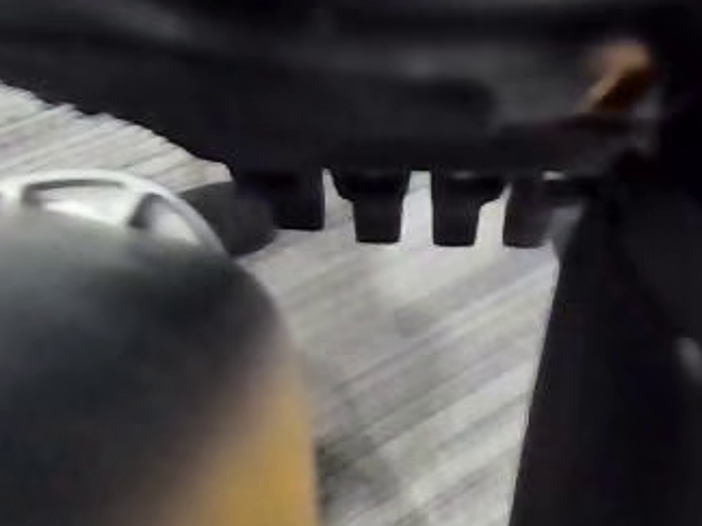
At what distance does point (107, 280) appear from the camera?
3.09 inches

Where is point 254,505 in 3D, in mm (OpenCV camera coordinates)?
(-10, 25, 66)

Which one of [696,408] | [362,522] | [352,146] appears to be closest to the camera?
[696,408]

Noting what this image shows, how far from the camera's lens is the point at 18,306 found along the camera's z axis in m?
0.067

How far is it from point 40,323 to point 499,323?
0.655 meters

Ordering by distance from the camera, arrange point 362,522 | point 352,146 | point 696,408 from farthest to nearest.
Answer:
point 362,522
point 352,146
point 696,408

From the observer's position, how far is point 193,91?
0.199ft

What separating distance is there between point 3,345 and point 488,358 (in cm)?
65.9

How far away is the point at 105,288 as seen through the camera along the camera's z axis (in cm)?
7.7

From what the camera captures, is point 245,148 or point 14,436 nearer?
point 14,436

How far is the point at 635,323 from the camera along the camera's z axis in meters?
0.048

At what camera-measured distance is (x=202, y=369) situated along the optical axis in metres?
0.068

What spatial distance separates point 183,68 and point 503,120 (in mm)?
28

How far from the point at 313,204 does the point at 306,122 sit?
0.059m

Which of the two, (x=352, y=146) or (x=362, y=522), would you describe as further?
(x=362, y=522)

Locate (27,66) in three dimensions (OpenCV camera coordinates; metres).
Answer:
(-0.027, -0.017, 0.060)

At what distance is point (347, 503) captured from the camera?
2.125 feet

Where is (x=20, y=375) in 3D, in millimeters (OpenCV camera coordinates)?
(-28, 10, 58)

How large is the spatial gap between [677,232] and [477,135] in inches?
0.95

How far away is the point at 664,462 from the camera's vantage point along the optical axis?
45 millimetres

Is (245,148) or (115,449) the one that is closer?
(115,449)

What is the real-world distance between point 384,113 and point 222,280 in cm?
4.0

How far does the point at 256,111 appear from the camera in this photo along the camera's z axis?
0.063 metres
